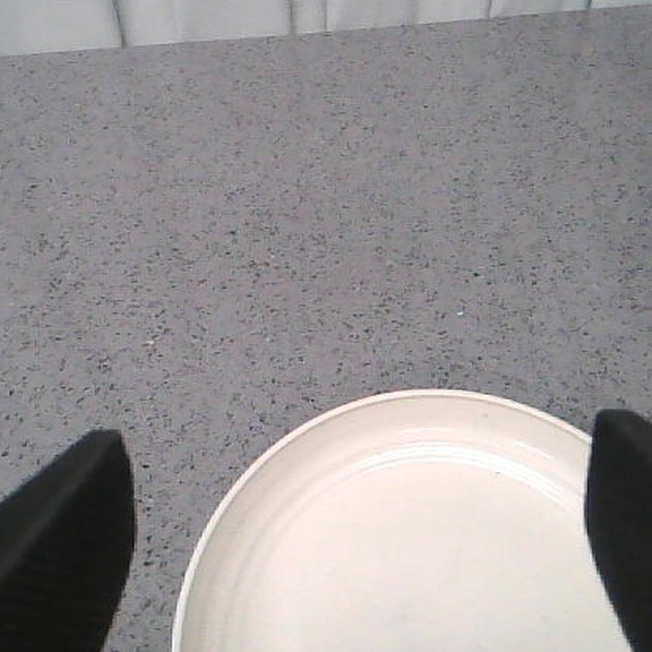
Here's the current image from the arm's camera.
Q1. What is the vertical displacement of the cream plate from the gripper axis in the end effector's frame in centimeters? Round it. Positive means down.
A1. 15

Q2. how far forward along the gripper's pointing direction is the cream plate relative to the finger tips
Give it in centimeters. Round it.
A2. 15

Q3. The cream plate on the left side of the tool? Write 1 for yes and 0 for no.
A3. 0

